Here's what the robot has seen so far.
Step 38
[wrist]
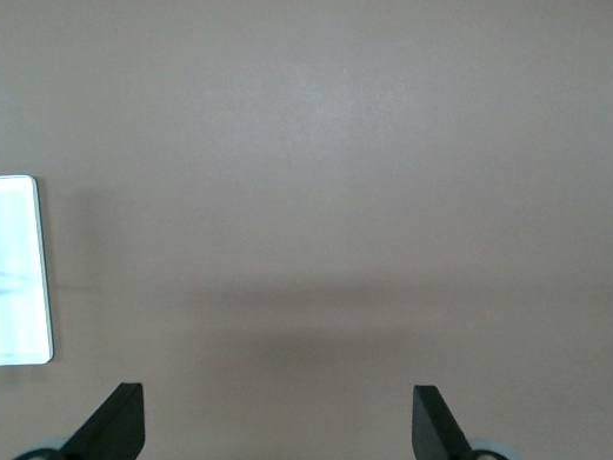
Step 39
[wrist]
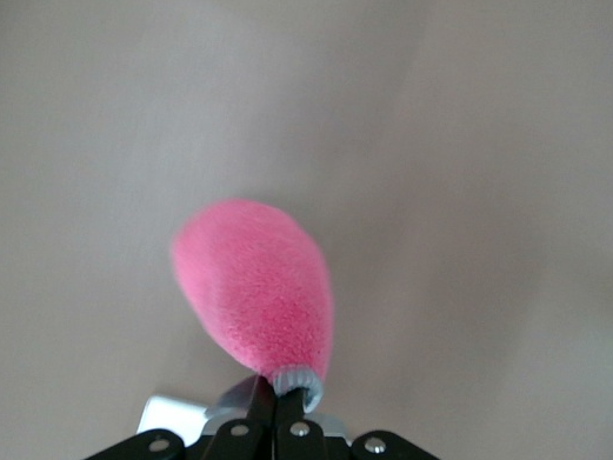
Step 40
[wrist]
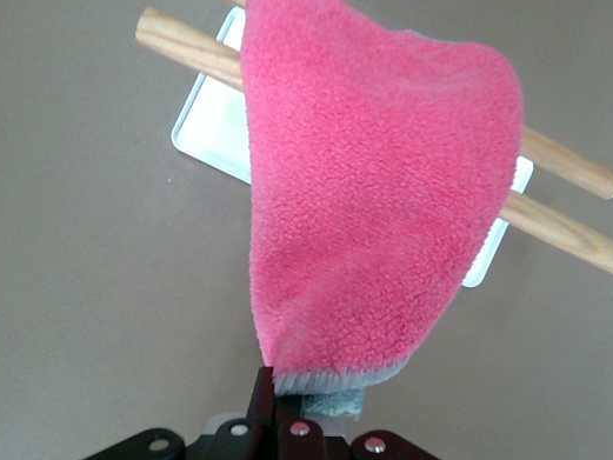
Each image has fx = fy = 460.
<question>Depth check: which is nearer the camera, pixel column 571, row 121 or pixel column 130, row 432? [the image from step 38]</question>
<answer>pixel column 130, row 432</answer>
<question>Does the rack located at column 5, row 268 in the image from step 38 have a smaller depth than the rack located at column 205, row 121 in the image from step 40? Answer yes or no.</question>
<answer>no</answer>
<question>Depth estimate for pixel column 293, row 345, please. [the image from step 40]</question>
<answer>~14 cm</answer>
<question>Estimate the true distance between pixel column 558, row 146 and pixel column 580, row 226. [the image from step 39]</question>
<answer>~10 cm</answer>
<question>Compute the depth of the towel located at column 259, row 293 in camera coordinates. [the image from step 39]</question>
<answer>~17 cm</answer>
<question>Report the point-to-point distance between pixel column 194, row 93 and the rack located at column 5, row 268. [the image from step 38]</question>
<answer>~33 cm</answer>
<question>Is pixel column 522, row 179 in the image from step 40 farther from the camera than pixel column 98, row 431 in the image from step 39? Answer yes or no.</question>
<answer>no</answer>
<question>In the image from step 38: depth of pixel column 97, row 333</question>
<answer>~59 cm</answer>
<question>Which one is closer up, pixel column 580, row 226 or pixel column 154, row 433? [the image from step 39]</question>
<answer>pixel column 154, row 433</answer>
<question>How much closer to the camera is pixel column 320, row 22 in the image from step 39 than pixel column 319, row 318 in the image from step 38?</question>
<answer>11 cm</answer>
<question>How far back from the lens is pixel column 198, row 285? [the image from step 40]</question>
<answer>~31 cm</answer>
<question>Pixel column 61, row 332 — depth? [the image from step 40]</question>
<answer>~30 cm</answer>
